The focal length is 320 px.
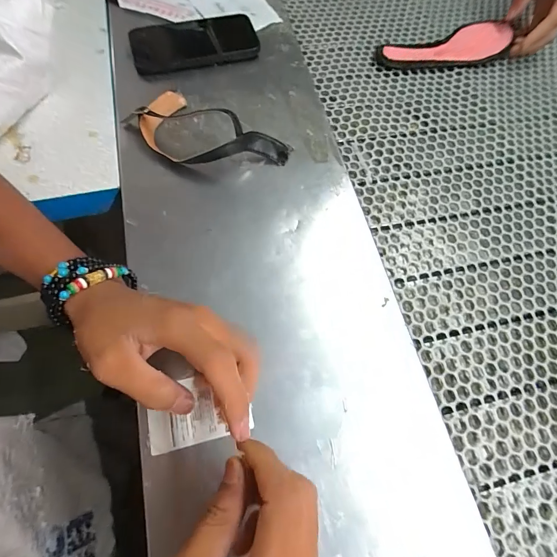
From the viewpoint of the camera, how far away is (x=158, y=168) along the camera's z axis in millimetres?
350

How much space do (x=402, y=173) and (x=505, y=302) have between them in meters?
0.190

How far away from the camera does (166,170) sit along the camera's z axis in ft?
1.149

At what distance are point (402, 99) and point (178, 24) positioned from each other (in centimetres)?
32.1

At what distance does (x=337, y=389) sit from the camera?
27.6cm

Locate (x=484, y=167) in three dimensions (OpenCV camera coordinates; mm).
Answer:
(268, -145, 420)

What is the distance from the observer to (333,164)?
0.365 m

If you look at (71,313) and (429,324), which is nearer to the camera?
(71,313)

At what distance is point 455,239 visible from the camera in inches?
14.80

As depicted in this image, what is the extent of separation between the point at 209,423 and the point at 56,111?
0.393 m

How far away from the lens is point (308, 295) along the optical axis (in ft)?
0.997

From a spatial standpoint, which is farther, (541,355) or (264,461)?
(541,355)

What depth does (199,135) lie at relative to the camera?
366 millimetres

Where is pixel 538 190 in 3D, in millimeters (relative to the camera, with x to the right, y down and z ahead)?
(328, -111, 408)

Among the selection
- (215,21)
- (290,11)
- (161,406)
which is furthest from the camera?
(290,11)

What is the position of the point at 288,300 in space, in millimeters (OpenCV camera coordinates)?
(9, 21, 301)

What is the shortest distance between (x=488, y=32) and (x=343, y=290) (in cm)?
52.8

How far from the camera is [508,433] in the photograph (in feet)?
0.985

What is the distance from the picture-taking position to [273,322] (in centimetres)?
29.3

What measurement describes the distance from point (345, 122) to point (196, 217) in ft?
0.815

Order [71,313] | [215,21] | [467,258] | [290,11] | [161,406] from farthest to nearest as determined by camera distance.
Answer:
[290,11]
[215,21]
[467,258]
[71,313]
[161,406]

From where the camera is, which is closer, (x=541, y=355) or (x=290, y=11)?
(x=541, y=355)

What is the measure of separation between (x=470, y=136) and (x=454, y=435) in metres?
0.379
